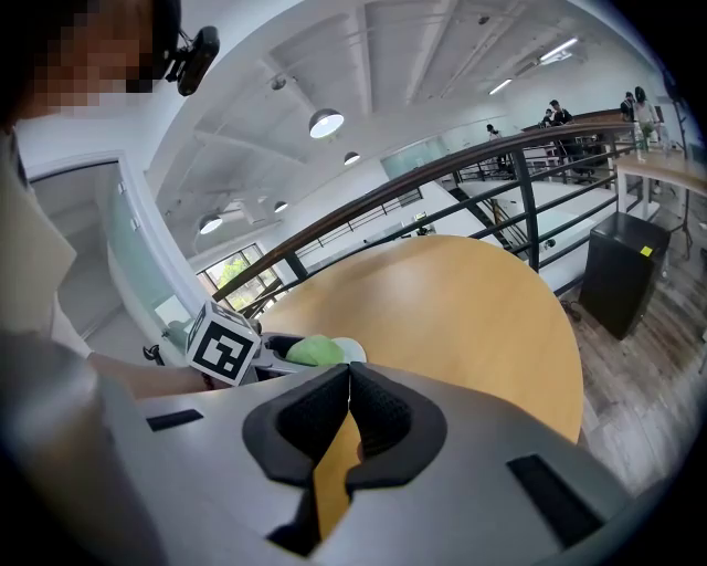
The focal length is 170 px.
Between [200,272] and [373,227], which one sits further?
[373,227]

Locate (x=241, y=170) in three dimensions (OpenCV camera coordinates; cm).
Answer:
(-305.0, -293.9, 357.0)

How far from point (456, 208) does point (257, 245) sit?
740.0cm

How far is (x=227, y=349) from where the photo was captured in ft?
0.508

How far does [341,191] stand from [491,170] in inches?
200.80

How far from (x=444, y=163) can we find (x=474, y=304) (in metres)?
0.714

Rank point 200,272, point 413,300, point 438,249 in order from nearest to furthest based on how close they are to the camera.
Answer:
point 413,300 < point 438,249 < point 200,272

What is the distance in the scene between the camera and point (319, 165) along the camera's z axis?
5282 mm

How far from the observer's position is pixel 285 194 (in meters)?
5.764

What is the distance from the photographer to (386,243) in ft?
2.502

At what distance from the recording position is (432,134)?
187.69 inches

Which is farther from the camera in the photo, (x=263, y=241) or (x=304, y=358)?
(x=263, y=241)

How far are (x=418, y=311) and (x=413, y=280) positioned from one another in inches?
4.40

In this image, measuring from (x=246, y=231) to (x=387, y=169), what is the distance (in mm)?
5550

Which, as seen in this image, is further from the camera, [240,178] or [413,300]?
[240,178]

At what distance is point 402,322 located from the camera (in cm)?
29.8

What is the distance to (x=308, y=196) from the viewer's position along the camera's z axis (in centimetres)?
600.7

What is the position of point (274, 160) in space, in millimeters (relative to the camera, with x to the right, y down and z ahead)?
(-2376, -3548, 4136)

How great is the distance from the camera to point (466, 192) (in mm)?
4672

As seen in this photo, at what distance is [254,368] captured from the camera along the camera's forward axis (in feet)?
0.577

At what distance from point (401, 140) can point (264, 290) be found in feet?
24.771

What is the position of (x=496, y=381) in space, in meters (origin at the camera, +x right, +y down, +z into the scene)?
(0.159, 0.115, 0.134)

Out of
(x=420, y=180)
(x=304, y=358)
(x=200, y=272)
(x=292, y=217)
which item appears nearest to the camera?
(x=304, y=358)
